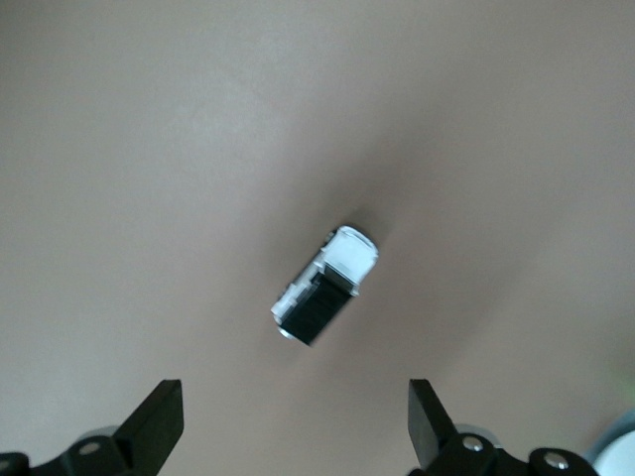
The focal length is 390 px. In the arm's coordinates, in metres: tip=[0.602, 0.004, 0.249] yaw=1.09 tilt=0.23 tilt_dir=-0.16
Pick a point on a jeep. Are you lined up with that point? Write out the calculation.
Jeep: at (325, 285)
Spot straight below the gripper: (292, 231)
Error right in the picture ≈ 0.030 m
Error up in the picture ≈ -0.042 m
Picture right, in the arm's axes = (cos(yaw), sin(yaw)) = (cos(1.09), sin(1.09)) = (0.462, 0.887)
Picture up, in the arm's axes = (-sin(yaw), cos(yaw)) = (-0.887, 0.462)
Move = error right × picture right + error up × picture up = 0.030 × (0.462, 0.887) + (-0.042) × (-0.887, 0.462) = (0.051, 0.007) m
Goal = tip + move = (0.602, 0.004) + (0.051, 0.007) = (0.653, 0.011) m
Length of the move = √(0.051² + 0.007²) = 0.051 m
Lined up (within 0.02 m)? 0.051 ≥ 0.02, so no
